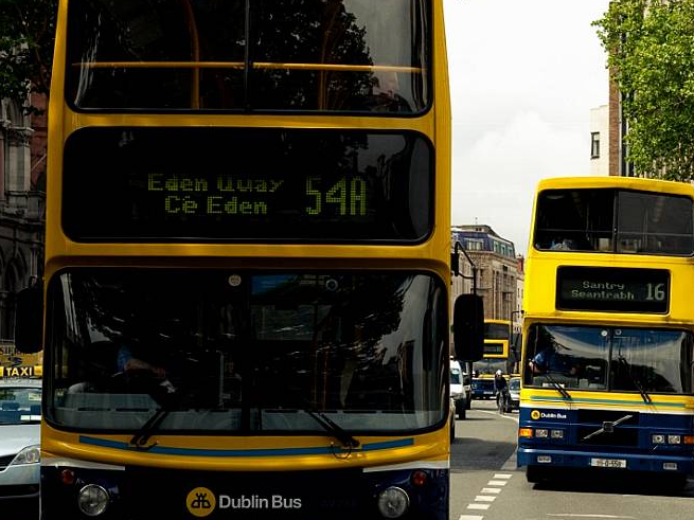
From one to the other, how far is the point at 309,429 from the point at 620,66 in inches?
1726

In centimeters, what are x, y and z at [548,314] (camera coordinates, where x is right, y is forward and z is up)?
(255, 2251, -69)

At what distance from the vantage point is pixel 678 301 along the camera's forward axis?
72.9 feet

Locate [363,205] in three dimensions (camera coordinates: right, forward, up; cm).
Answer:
(10, 999, 30)

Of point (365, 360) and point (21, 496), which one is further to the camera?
point (21, 496)

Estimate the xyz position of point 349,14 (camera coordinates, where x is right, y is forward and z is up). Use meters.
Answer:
(0.01, 10.34, 1.43)

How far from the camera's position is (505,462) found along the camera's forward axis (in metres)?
30.1

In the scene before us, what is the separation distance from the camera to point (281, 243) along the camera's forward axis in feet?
32.5

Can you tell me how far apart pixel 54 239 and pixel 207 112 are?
1.10 metres

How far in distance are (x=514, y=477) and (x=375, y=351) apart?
16.5 meters

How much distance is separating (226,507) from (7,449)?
8742 mm

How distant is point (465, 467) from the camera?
28.2 metres

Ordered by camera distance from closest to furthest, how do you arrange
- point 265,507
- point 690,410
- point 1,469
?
point 265,507, point 1,469, point 690,410

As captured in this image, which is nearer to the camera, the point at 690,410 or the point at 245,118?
the point at 245,118

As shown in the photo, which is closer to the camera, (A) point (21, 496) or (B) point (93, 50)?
(B) point (93, 50)

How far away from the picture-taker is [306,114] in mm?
10034

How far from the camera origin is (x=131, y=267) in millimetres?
9947

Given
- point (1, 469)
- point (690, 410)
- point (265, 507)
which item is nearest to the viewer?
point (265, 507)

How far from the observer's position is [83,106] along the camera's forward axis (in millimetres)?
10184

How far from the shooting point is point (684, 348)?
73.3 feet

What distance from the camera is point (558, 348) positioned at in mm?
22621

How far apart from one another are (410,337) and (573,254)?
12.8 meters

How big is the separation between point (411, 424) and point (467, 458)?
21671mm
